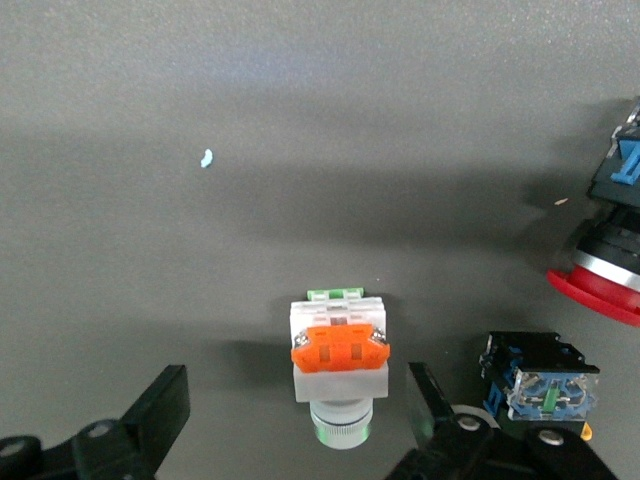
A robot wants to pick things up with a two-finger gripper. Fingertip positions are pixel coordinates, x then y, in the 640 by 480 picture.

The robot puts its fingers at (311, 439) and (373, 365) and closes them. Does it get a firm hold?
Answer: No

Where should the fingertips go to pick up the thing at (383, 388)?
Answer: [[274, 362], [404, 356]]

